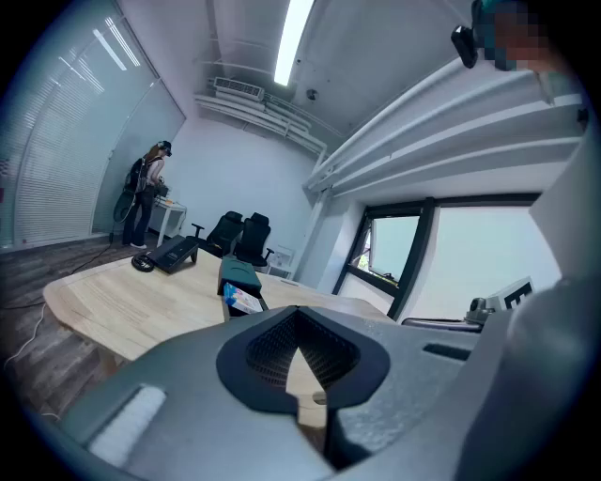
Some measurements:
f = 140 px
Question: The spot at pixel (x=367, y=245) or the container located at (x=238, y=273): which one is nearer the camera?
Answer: the container located at (x=238, y=273)

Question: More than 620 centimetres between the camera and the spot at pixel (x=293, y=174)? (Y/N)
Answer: N

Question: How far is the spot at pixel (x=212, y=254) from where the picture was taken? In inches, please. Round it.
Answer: 69 inches

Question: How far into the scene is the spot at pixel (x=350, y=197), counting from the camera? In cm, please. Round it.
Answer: 190 centimetres

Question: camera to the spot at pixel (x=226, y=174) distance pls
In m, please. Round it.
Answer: 2.38 metres

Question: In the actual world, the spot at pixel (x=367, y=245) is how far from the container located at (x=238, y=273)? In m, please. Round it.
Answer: 1.82 metres

